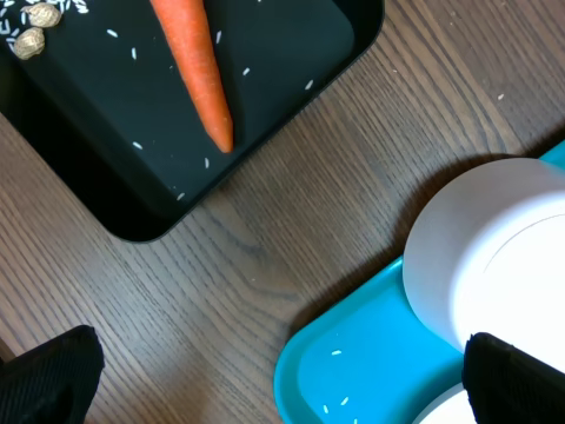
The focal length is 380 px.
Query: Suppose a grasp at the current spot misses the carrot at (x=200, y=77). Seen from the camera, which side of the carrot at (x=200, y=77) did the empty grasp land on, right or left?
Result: Right.
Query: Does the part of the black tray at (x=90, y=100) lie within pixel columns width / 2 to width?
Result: No.
